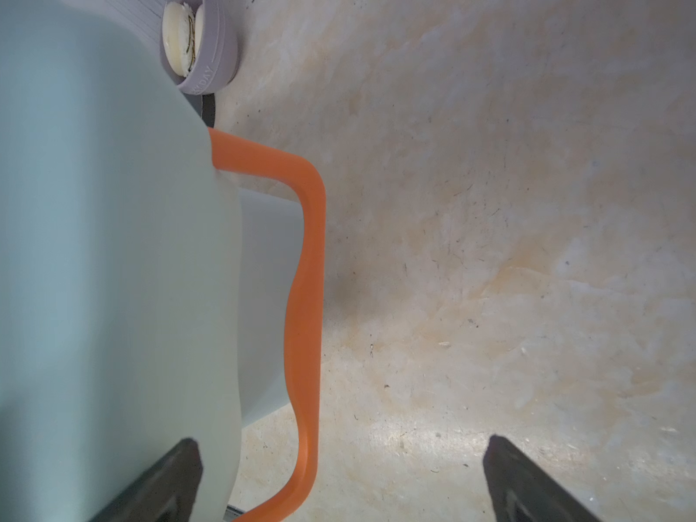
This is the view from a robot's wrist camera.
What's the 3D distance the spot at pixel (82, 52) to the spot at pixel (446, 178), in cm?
21.5 cm
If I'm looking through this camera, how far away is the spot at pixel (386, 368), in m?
0.269 m
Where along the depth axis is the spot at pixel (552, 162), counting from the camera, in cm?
19.4 cm
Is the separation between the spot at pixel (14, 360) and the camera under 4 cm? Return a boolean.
false
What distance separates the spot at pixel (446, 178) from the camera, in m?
0.234 m
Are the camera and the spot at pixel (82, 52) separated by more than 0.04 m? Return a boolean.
true
